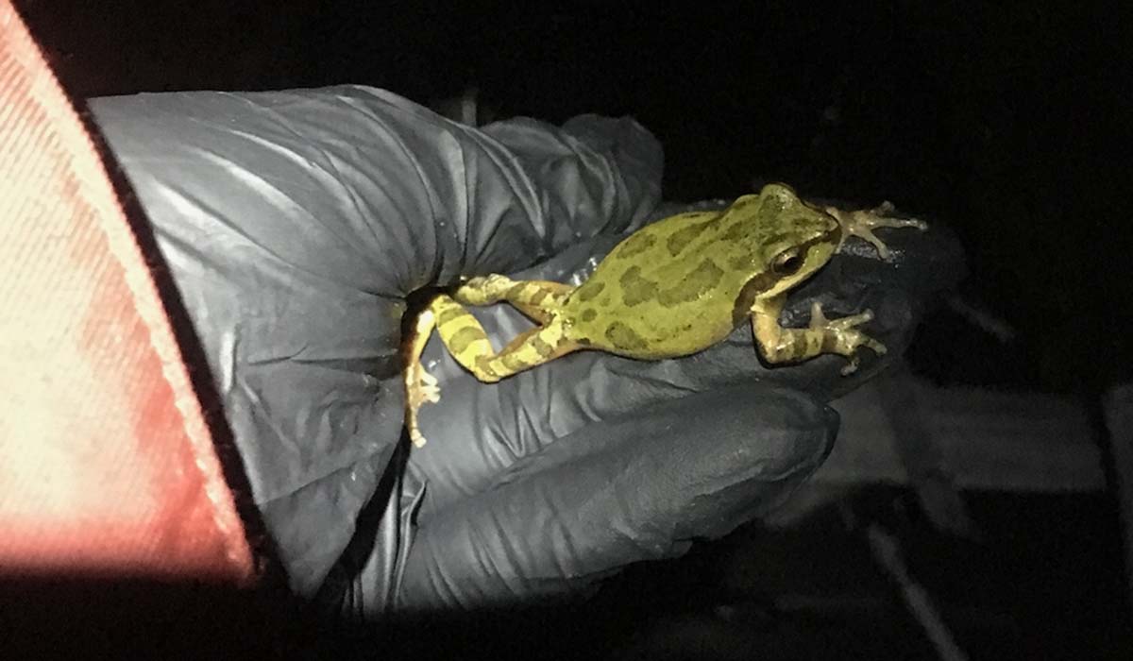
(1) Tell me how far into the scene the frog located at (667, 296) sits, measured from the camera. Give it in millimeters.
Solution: 215
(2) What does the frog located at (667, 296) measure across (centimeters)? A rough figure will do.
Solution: 2
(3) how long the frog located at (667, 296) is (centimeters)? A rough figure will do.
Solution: 9
